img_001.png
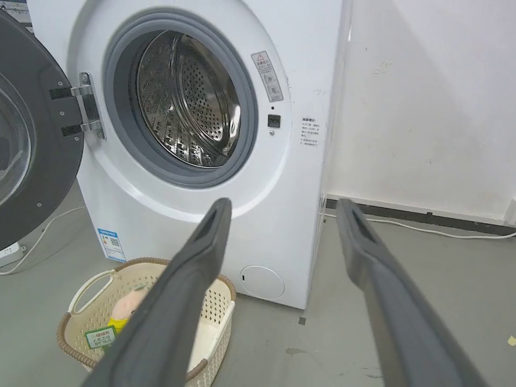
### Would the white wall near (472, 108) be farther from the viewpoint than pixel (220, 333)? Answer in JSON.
{"estimate": true}

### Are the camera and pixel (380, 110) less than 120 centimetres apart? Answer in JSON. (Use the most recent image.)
{"estimate": true}

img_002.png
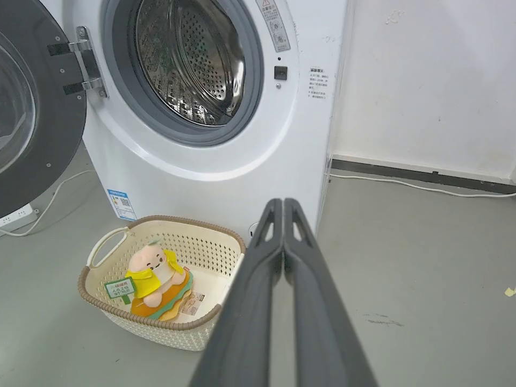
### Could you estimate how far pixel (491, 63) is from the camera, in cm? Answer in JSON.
{"estimate_cm": 71.6}

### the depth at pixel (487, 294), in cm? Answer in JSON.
{"estimate_cm": 60.5}

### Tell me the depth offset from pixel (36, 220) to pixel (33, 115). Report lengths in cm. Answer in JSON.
{"estimate_cm": -40.3}

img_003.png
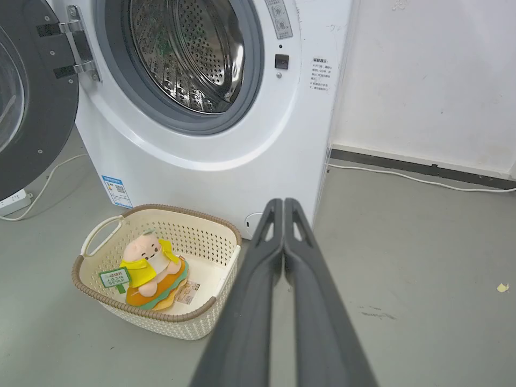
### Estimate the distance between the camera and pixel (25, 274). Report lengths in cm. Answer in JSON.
{"estimate_cm": 69.0}

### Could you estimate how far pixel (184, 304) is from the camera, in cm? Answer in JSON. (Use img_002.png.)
{"estimate_cm": 62.2}

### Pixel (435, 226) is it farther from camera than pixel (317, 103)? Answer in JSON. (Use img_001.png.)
{"estimate": true}

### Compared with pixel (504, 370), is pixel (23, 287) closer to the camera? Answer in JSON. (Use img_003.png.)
{"estimate": false}

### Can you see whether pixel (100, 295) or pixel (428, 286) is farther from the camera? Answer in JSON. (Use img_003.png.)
{"estimate": "pixel (428, 286)"}

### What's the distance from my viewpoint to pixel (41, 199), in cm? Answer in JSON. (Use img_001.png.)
{"estimate_cm": 55.8}

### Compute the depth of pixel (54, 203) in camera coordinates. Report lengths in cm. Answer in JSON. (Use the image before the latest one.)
{"estimate_cm": 98.9}

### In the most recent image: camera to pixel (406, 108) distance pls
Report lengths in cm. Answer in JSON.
{"estimate_cm": 87.2}

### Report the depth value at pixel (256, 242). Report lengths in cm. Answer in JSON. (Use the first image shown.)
{"estimate_cm": 58.9}

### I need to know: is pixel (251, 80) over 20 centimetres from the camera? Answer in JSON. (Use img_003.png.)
{"estimate": true}

